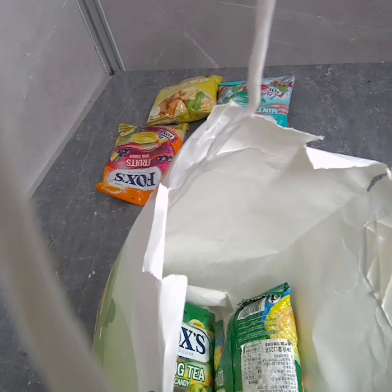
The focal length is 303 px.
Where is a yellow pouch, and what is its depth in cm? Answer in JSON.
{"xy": [183, 99], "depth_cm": 52.2}
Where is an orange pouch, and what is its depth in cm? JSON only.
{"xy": [140, 169], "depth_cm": 50.6}
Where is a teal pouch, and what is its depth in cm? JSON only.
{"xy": [272, 99], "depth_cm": 49.4}
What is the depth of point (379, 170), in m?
0.186
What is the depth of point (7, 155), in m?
0.549
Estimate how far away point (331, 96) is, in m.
0.498
